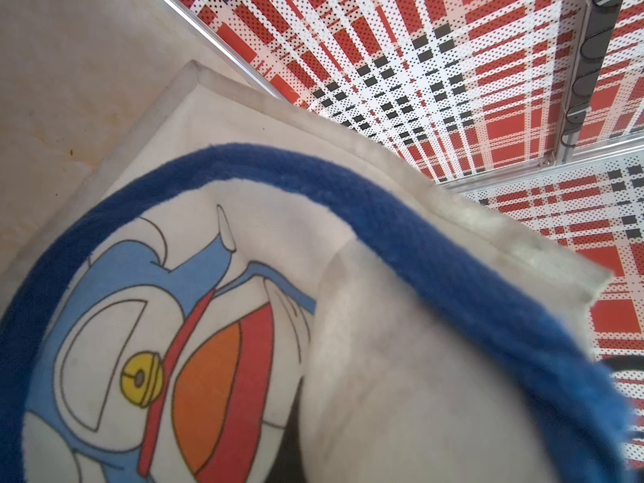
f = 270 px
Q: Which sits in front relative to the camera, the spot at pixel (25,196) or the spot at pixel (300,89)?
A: spot at pixel (25,196)
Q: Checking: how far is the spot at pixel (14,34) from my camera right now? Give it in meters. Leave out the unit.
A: 0.216
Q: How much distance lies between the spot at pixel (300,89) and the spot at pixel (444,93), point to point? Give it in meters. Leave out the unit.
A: 0.294
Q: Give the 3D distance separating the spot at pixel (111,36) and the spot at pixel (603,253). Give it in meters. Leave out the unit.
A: 1.016
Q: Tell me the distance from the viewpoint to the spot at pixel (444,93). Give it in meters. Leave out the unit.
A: 0.553
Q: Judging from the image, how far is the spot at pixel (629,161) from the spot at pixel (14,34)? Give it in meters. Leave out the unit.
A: 1.109
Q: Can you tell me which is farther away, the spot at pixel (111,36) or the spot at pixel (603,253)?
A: spot at pixel (603,253)
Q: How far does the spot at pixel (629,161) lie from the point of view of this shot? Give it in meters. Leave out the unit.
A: 0.677
